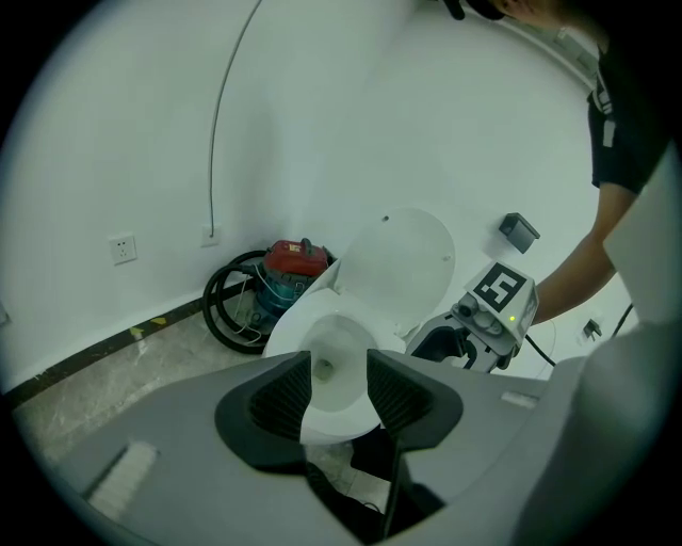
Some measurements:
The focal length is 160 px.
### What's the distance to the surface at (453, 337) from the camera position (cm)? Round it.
20 centimeters

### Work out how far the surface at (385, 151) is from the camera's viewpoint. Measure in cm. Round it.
73 centimeters

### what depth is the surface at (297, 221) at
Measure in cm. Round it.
102 centimeters

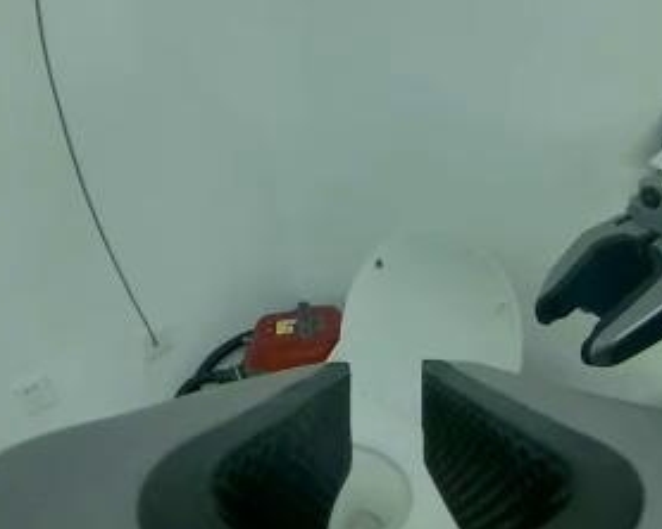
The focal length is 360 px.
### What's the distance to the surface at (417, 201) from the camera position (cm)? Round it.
97 centimeters

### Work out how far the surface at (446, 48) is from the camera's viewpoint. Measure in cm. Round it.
75 centimeters

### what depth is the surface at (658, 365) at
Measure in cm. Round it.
67 centimeters

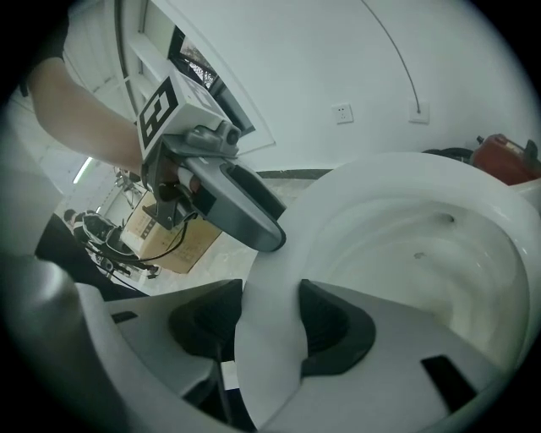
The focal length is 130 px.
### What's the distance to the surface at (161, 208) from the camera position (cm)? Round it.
12 centimeters

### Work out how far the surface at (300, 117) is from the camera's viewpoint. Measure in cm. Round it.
59 centimeters

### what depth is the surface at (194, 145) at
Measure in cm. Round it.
9 centimeters

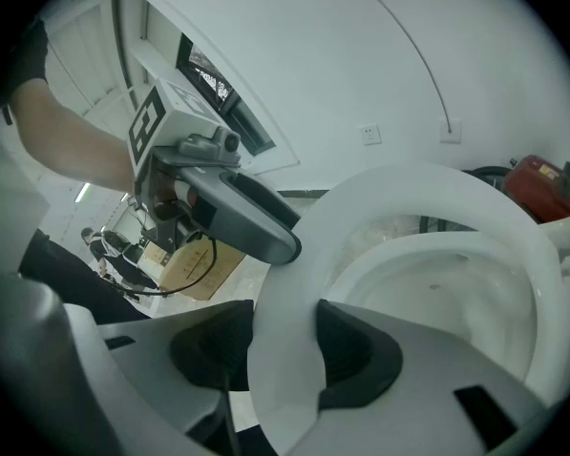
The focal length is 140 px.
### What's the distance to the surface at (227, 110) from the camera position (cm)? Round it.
119 centimeters

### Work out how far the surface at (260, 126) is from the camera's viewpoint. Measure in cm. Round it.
131 centimeters

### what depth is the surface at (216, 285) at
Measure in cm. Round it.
107 centimeters

